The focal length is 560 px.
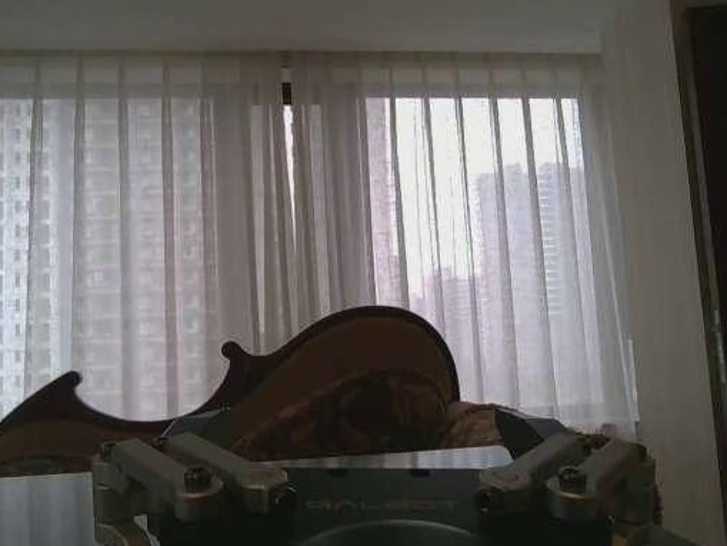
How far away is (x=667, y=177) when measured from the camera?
6.614 ft

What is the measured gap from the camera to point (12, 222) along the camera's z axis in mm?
2400

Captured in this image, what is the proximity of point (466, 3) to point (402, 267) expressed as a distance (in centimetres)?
114.2

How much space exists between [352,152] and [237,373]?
128.2cm

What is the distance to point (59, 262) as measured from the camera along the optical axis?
2.412m

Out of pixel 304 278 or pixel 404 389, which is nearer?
pixel 404 389

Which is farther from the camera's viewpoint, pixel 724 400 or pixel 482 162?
pixel 482 162

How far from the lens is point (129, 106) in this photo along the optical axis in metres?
2.549

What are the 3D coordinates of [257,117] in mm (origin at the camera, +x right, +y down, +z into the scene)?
(-503, -736, 2649)

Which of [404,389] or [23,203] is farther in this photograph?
[23,203]

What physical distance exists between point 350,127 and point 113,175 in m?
1.128

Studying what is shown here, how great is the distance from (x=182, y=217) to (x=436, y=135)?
128.6 cm

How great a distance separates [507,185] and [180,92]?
5.353 ft

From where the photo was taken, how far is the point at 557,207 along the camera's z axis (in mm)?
2819

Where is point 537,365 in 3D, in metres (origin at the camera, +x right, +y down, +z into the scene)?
(0.832, 0.442, 2.692)

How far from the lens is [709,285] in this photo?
182.1 cm

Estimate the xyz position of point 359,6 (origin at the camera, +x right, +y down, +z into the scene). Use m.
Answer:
(-0.018, -1.038, 2.196)

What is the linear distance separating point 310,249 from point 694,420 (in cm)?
164.8

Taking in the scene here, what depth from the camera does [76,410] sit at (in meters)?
1.810

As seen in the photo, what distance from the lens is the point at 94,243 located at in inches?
96.35

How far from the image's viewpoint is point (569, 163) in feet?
9.385
